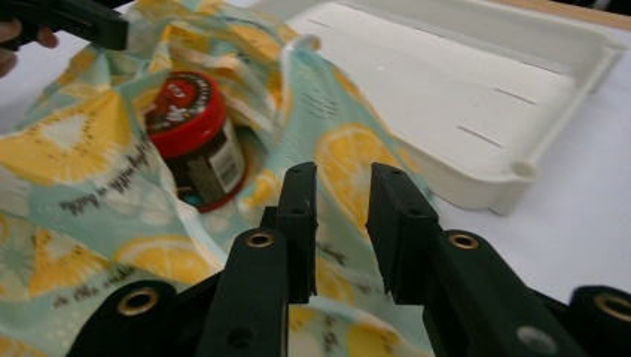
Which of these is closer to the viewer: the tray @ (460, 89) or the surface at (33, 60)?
tray @ (460, 89)

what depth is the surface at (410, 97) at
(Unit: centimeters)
28.4

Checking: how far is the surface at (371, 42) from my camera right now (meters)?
0.348

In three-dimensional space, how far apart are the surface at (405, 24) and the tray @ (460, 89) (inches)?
5.0

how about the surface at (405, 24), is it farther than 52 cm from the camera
no

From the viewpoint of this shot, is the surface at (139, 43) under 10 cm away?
no

